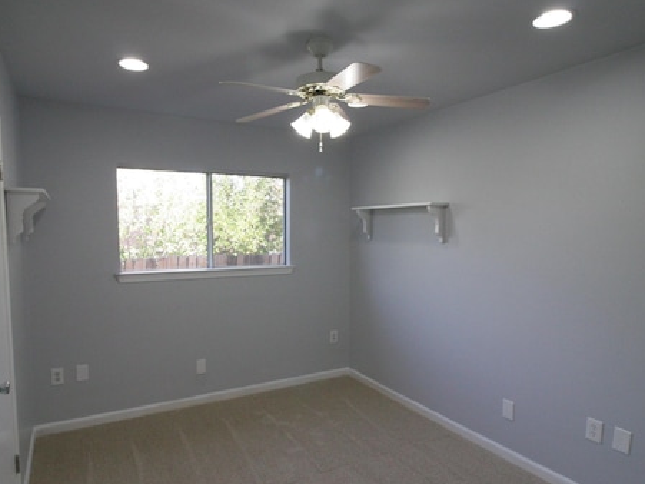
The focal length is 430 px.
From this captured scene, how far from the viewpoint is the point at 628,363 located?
223 centimetres

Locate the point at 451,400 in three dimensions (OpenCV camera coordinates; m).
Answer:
(0.98, 1.22, 3.23)

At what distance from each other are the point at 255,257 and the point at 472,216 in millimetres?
1914

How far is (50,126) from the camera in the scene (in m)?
3.01

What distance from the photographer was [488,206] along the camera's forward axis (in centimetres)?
295

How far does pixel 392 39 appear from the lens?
2.11m

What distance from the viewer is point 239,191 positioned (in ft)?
12.6

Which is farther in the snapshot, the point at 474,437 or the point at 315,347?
the point at 315,347

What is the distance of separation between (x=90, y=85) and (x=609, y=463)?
148 inches

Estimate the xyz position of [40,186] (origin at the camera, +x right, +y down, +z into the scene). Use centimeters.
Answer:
(-200, -39, 299)

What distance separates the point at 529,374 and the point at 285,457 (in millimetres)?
1678

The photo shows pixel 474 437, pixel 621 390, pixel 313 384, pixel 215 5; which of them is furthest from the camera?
pixel 313 384

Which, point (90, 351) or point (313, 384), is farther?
point (313, 384)

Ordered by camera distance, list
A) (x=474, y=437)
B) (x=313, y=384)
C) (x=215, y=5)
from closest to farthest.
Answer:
(x=215, y=5), (x=474, y=437), (x=313, y=384)

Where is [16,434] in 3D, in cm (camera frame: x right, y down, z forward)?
(-157, 99, 208)

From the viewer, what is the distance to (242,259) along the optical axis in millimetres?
3857

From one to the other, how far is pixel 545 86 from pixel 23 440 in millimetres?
3716

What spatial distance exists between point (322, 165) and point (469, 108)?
1.52 meters

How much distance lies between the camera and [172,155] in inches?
136

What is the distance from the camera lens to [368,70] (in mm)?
1739

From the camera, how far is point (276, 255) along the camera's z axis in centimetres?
404

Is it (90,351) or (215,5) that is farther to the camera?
(90,351)

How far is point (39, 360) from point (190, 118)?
2168 mm
